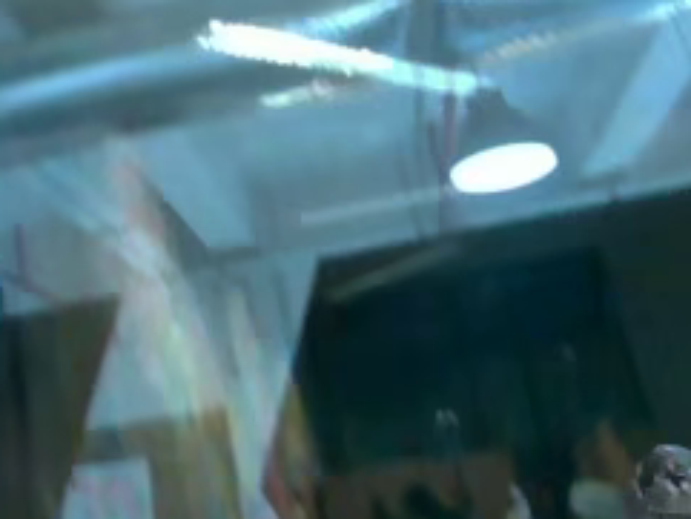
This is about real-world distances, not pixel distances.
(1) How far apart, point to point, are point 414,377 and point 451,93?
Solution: 30.9 centimeters.
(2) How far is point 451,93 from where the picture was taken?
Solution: 103.1 centimeters.
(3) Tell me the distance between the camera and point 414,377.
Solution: 94.2 centimeters.
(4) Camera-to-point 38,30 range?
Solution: 107.1 centimeters.
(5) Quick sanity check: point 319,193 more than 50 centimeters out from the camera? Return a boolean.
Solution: True
